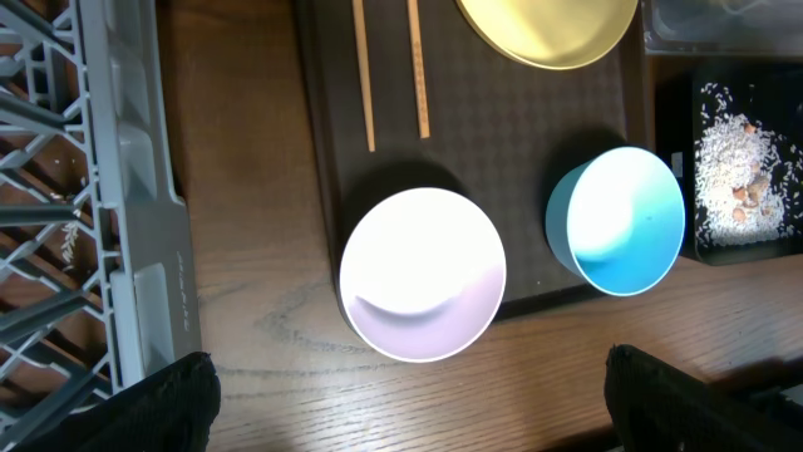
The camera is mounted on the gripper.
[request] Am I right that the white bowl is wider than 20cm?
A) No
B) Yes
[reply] A
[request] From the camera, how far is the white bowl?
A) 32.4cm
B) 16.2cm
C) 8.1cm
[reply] A
